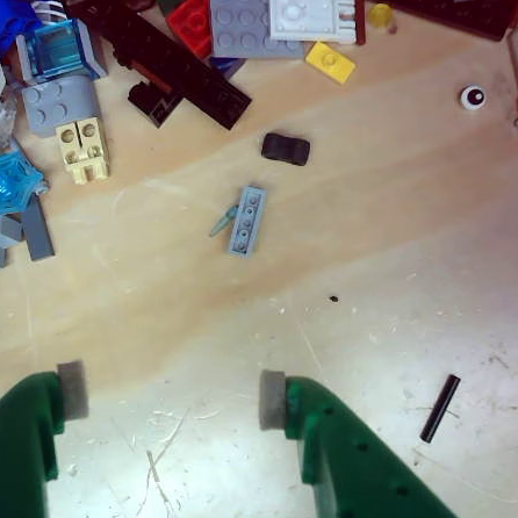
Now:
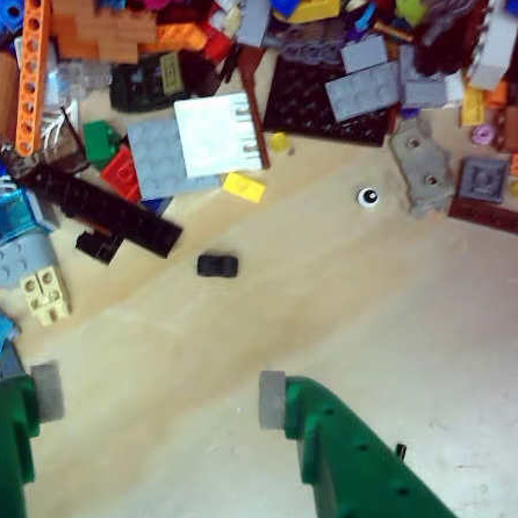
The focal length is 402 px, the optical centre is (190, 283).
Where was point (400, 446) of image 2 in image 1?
[452, 378]
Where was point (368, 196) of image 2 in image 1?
[473, 97]
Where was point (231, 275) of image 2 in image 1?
[300, 162]
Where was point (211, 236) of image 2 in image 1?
[284, 114]
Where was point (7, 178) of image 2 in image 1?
[55, 3]
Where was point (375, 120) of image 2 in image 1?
[499, 7]
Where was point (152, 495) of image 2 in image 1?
[170, 386]
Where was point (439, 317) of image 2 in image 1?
out of view
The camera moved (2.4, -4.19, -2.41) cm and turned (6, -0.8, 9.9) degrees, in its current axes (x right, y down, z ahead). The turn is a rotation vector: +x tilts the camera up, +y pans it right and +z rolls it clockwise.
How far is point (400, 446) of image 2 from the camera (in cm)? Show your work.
In image 1: (452, 378)
Lens distortion: small
Without the rotation = (452, 378) rotated by (-6, 0.8, -9.9) degrees = (483, 375)
Parallax in x = 483 - 400 = 83 px
Pixels from centre = 483 - 190 = 293 px
Depth = (focal length × move right - pixels from centre × move ahead) / parallax = (402 × 2.4 - 293 × (-2.41)) / 83 = (964.8 - (-706.13)) / 83 = 1670.93 / 83 = 20.1 cm
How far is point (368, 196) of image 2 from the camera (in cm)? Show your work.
In image 1: (473, 97)
Lens distortion: small
Without the rotation = (473, 97) rotated by (-6, 0.8, -9.9) degrees = (436, 101)
Parallax in y = 101 - 196 = -95 px
Pixels from centre = 101 - 283 = -182 px
Depth = (focal length × move down - pixels from centre × move ahead) / parallax = (402 × (-4.19) - (-182) × (-2.41)) / (-95) = (-1684.38 - 438.62) / (-95) = -2123 / (-95) = 22.3 cm
